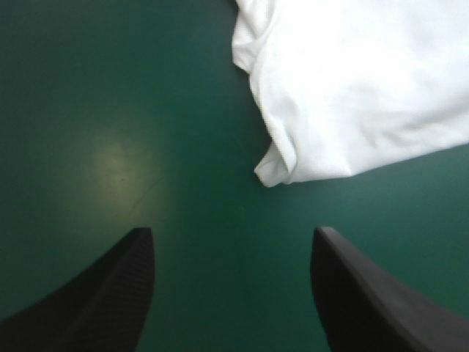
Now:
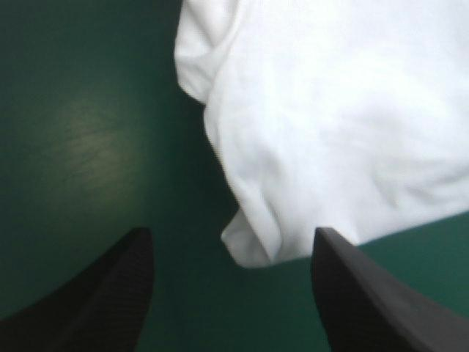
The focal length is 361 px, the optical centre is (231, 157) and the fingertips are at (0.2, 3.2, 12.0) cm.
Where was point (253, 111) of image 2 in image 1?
[281, 73]
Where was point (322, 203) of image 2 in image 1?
[325, 142]
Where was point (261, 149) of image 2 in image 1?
[285, 97]
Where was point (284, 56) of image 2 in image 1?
[302, 43]
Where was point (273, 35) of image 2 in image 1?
[295, 30]
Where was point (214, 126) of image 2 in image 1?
[256, 82]
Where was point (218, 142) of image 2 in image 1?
[258, 92]
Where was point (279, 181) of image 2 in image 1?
[296, 118]
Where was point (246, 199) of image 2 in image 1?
[274, 128]
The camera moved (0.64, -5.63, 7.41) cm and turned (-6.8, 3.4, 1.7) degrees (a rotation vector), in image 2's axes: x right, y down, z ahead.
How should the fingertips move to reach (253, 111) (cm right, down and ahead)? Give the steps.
In image 1: (281, 73)
Lens distortion: small
With the camera's turn undone = (281, 73) rotated by (6.8, -3.4, -1.7) degrees = (257, 26)
Shift in y = 26 - 111 = -85 px
Pixels from centre = 26 - 157 = -131 px
Depth = (focal length × move down - pixels from centre × move ahead) / shift = (361 × (-5.63) - (-131) × 7.41) / (-85) = (-2032.43 - (-970.71)) / (-85) = -1061.72 / (-85) = 12.5 cm
Right of the camera = (x - centre x) × depth / focal length = (253 - 231) × 12.5 / 361 = 0.8 cm
Down from the camera = (y - centre y) × depth / focal length = (111 - 157) × 12.5 / 361 = -1.6 cm
Offset = (right, down, depth) - fingertips = (0.8, -1.6, 12.5) - (0.2, 3.2, 12.0) = (0.6, -4.8, 0.5) cm
Between the fingers? no
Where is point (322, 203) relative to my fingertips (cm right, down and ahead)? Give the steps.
In image 1: (325, 142)
Lens distortion: small
With the camera's turn undone = (325, 142) rotated by (6.8, -3.4, -1.7) degrees = (302, 97)
Shift in y = 97 - 203 = -106 px
Pixels from centre = 97 - 157 = -60 px
Depth = (focal length × move down - pixels from centre × move ahead) / shift = (361 × (-5.63) - (-60) × 7.41) / (-106) = (-2032.43 - (-444.6)) / (-106) = -1587.83 / (-106) = 15.0 cm
Right of the camera = (x - centre x) × depth / focal length = (322 - 231) × 15.0 / 361 = 3.8 cm
Down from the camera = (y - centre y) × depth / focal length = (203 - 157) × 15.0 / 361 = 1.9 cm
Offset = (right, down, depth) - fingertips = (3.8, 1.9, 15.0) - (0.2, 3.2, 12.0) = (3.6, -1.3, 3.0) cm
Between the fingers? no
